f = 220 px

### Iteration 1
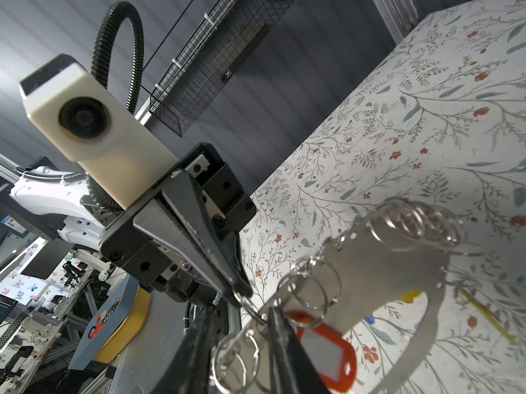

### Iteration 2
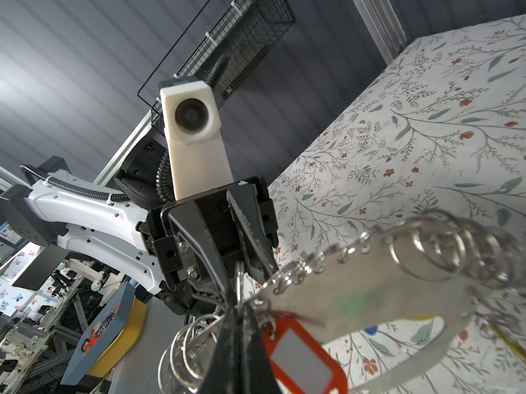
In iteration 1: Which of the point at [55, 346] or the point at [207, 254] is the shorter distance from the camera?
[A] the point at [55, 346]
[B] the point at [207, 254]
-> B
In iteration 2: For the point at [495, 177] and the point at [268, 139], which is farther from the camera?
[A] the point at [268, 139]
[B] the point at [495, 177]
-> A
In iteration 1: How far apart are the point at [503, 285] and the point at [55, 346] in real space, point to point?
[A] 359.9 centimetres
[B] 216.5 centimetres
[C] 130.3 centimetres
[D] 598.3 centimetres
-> A
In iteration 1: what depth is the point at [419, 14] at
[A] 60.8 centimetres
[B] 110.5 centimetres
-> A
